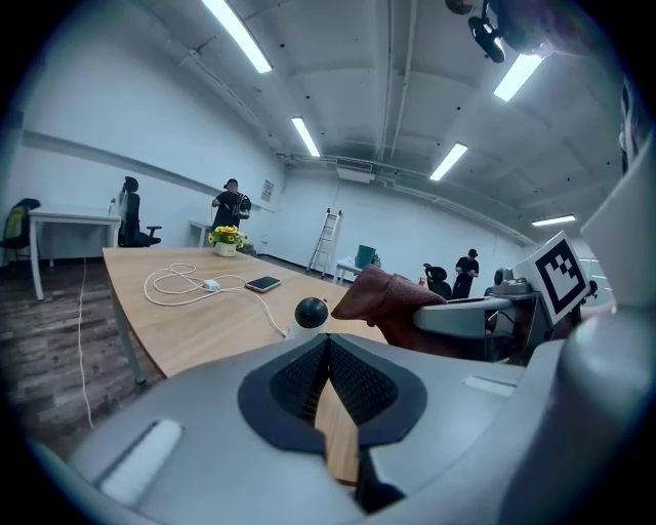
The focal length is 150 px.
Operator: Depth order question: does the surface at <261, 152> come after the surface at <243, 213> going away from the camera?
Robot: yes
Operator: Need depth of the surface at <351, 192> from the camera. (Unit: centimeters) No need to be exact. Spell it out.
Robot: four hundred thirteen centimetres
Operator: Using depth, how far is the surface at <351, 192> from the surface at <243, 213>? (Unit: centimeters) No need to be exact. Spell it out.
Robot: two hundred ninety-five centimetres
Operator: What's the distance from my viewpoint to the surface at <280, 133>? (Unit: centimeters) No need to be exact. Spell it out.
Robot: three hundred four centimetres
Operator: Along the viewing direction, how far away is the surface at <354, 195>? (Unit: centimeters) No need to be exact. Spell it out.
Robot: four hundred eleven centimetres
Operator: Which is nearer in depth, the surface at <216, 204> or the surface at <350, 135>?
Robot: the surface at <216, 204>
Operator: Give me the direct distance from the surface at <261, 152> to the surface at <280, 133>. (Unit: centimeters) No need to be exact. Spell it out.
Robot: sixty-four centimetres
